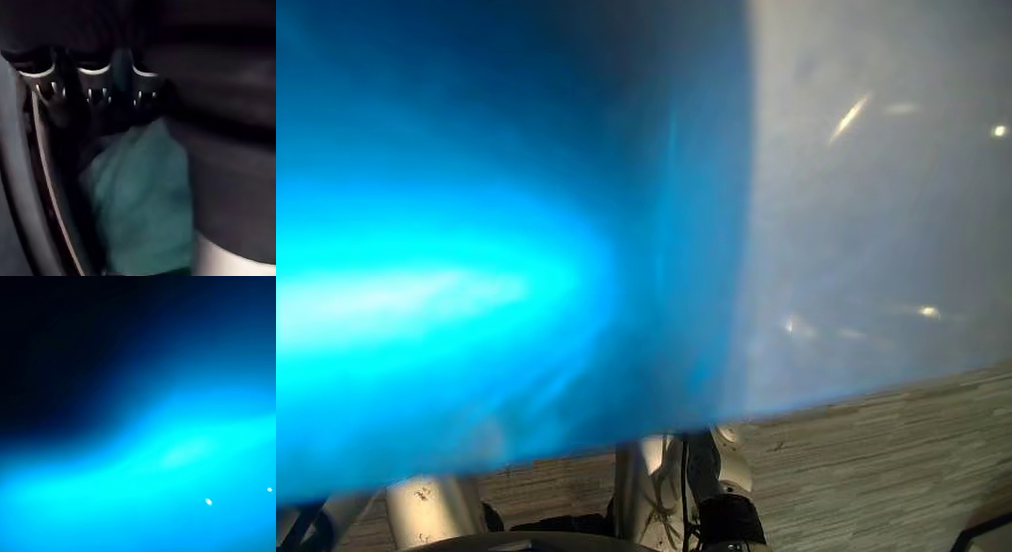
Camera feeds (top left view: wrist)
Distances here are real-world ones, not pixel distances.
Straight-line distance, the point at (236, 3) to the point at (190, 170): 3.3 cm.
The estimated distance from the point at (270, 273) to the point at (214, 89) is 4.2 cm.
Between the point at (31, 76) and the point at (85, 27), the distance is 3.8 cm.
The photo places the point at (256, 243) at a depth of 6.0 cm.
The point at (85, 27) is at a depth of 5.9 cm.
